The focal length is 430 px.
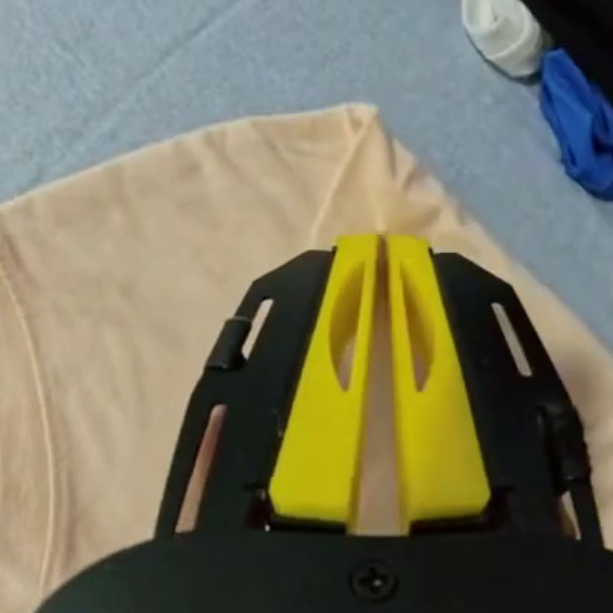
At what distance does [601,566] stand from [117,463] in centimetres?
18.2

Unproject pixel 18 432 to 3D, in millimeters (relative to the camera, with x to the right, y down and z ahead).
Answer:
(-130, 59, 167)

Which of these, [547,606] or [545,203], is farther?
[545,203]

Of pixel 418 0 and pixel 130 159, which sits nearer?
pixel 130 159

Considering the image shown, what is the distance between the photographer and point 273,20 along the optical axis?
220mm

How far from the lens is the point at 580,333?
8.02 inches

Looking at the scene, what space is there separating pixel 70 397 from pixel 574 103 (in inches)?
12.71

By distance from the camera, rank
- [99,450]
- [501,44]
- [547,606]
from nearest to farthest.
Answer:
[547,606]
[99,450]
[501,44]

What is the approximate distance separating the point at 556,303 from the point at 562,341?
21mm

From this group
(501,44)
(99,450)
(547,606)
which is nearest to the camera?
(547,606)

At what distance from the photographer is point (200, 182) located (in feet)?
0.64

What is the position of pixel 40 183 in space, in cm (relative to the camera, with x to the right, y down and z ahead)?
(-13.6, -5.6, 18.9)

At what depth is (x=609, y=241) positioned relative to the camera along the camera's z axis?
0.788 ft

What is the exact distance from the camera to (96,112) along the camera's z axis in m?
0.20

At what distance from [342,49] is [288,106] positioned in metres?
0.06

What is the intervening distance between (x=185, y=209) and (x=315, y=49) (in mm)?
125

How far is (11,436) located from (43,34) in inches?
8.57

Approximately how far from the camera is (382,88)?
225 millimetres

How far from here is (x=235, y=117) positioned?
208mm

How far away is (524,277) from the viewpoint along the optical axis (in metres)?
0.20

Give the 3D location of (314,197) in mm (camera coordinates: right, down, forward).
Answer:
(3, -52, 198)

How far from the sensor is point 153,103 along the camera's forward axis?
0.20 meters

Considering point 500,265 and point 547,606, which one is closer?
point 547,606
